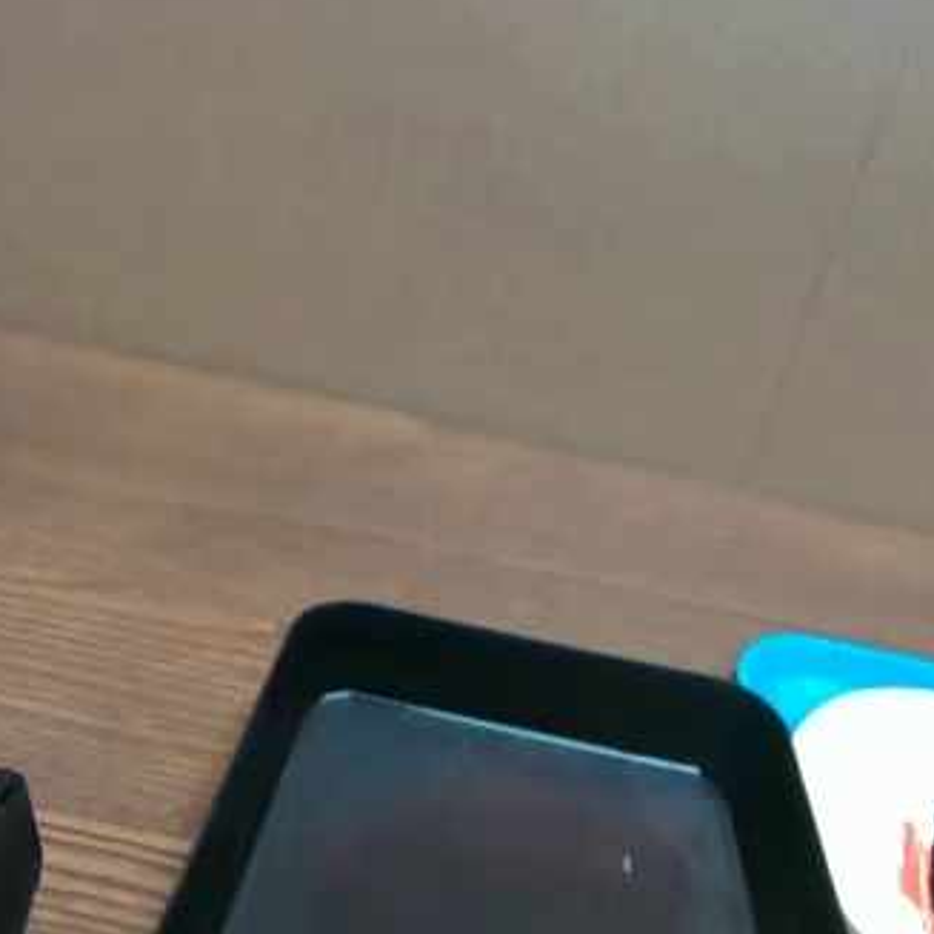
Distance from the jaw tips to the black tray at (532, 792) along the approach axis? 0.189m.
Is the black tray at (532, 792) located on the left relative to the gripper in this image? No.
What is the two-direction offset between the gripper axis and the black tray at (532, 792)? Right by 0.016m and down by 0.178m.
